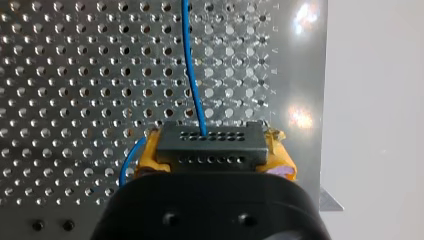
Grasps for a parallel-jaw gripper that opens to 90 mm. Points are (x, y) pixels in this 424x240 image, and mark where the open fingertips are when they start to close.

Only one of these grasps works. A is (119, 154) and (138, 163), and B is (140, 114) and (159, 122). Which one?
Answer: A

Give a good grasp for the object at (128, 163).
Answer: [[120, 144], [145, 159]]

